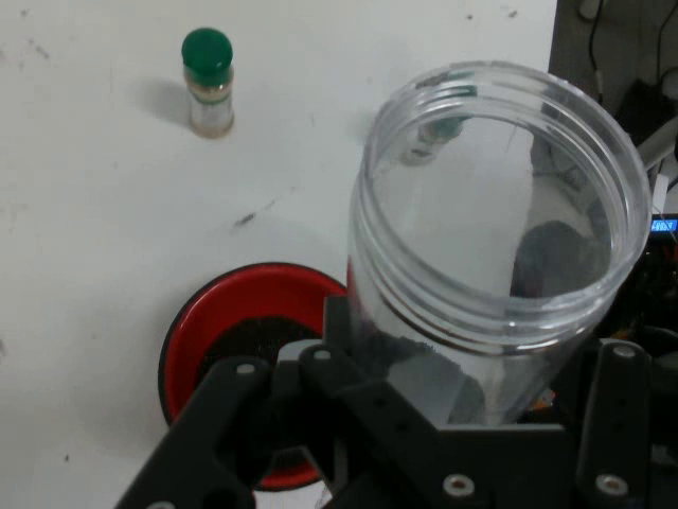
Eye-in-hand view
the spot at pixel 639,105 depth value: 49.1in.
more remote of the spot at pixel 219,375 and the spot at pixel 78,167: The spot at pixel 78,167.
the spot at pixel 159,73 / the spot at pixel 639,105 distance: 39.8in.
